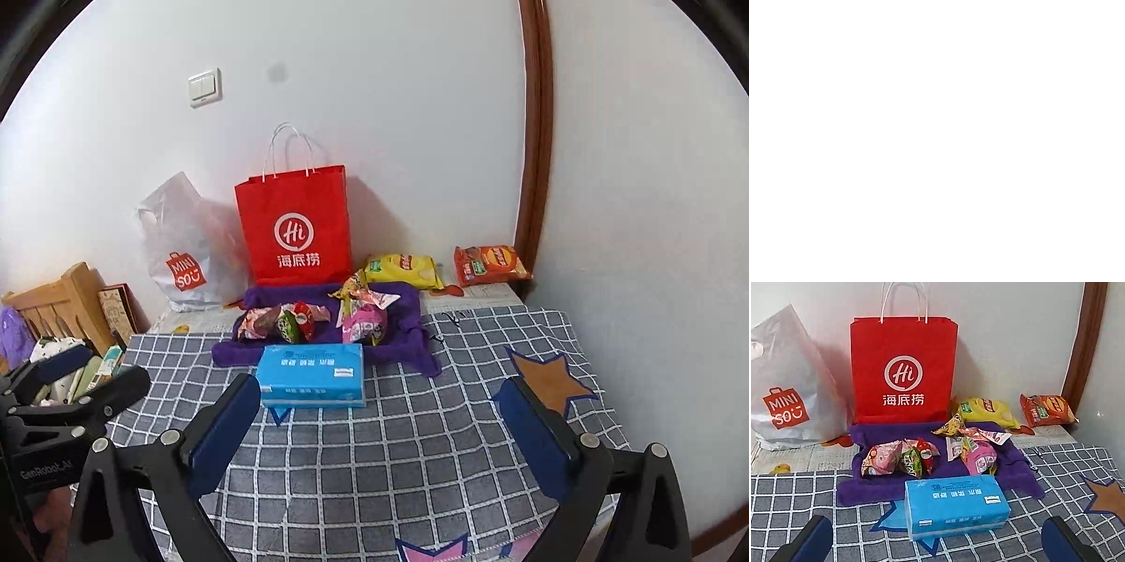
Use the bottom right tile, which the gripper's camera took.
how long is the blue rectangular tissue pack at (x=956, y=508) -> The estimated length of the blue rectangular tissue pack at (x=956, y=508) is 0.157 m.
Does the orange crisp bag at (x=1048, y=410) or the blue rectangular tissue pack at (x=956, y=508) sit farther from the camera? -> In terms of distance to the camera, between the orange crisp bag at (x=1048, y=410) and the blue rectangular tissue pack at (x=956, y=508) the larger belongs to the orange crisp bag.
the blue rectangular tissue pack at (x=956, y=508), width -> To fit around the blue rectangular tissue pack at (x=956, y=508), the fingers should spread 0.091 m.
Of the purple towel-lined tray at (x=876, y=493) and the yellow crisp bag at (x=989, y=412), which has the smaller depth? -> Of the purple towel-lined tray at (x=876, y=493) and the yellow crisp bag at (x=989, y=412), the shallower in depth is the purple towel-lined tray.
